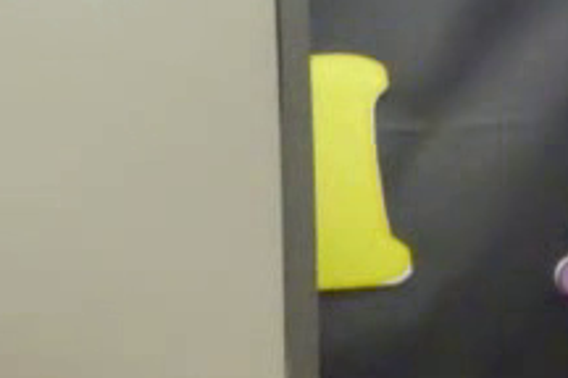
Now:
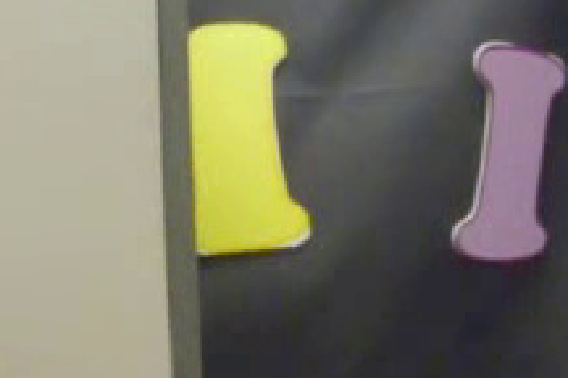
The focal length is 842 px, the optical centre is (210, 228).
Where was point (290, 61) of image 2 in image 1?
[393, 93]
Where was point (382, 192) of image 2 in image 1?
[486, 229]
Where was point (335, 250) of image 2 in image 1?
[437, 288]
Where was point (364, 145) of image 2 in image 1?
[467, 180]
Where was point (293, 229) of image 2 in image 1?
[395, 266]
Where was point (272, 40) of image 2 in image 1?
[374, 72]
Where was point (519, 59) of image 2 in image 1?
out of view
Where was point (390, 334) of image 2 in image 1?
[491, 373]
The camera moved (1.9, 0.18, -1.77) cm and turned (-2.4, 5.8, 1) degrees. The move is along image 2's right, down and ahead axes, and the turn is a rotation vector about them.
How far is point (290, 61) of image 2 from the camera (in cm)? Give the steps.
In image 1: (393, 93)
Lens distortion: too large to triangulate
Estimated depth ≈ 96.1 cm
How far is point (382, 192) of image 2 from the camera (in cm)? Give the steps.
In image 1: (486, 229)
Lens distortion: too large to triangulate
Estimated depth ≈ 96.1 cm
